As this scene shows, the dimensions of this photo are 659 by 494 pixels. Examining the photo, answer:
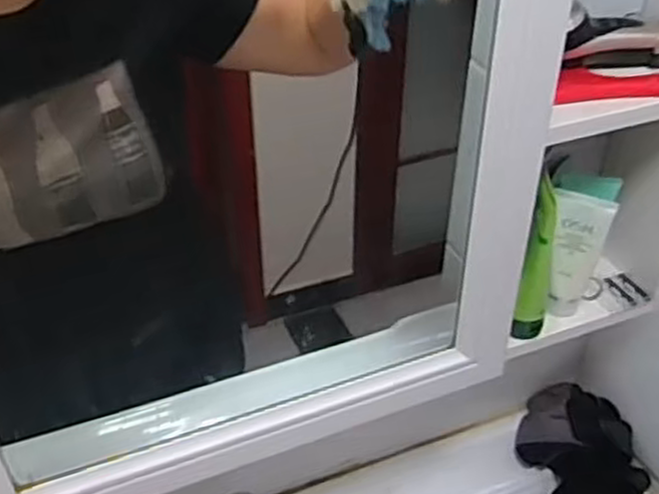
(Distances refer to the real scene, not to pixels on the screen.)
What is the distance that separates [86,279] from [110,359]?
101mm

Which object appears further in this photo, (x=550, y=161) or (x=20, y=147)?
(x=20, y=147)

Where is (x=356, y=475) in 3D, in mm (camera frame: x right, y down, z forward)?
(31, 261, 871)

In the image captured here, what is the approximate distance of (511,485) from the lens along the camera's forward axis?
0.896m

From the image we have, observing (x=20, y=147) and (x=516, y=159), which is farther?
(x=20, y=147)

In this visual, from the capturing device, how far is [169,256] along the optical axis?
3.368ft

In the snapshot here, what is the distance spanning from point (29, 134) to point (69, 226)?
104mm

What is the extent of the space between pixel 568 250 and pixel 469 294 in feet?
0.430

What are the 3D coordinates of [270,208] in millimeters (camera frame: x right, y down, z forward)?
(-158, -100, 2088)

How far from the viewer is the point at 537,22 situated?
46.3 cm

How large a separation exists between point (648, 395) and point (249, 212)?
1306 millimetres

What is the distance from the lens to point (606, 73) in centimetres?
63.8

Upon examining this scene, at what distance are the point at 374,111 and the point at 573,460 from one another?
4.434 ft

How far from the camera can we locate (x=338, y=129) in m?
2.015

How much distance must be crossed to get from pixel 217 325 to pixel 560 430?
49.7 cm

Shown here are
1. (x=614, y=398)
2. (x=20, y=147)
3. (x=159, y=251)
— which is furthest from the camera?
(x=159, y=251)

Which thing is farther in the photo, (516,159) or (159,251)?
(159,251)

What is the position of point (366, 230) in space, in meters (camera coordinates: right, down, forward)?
(0.106, -0.043, 2.211)

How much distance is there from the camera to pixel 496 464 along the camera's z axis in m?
0.911

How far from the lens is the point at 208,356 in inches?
42.81

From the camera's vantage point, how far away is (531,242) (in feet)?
1.969

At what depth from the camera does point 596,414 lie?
34.64 inches

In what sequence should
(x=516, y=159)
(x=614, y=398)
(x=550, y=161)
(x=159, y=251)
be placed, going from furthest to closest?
(x=159, y=251)
(x=614, y=398)
(x=550, y=161)
(x=516, y=159)
